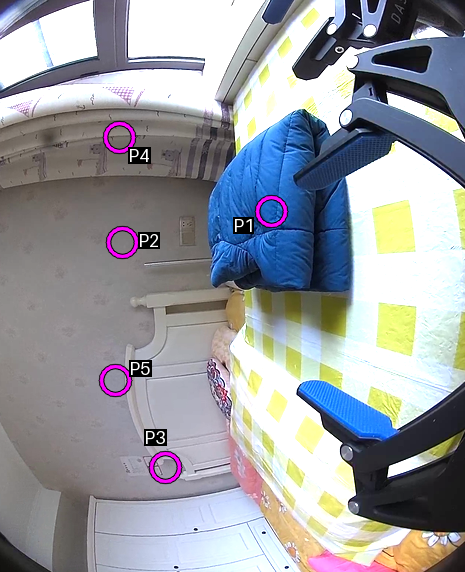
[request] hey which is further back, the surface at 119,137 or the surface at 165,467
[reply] The surface at 165,467.
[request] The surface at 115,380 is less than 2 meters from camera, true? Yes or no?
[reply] Yes.
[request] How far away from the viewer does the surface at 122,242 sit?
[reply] Approx. 1.22 meters.
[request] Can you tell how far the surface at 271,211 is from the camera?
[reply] Approx. 0.28 meters.
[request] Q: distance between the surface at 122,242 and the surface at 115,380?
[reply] Approx. 0.87 meters.
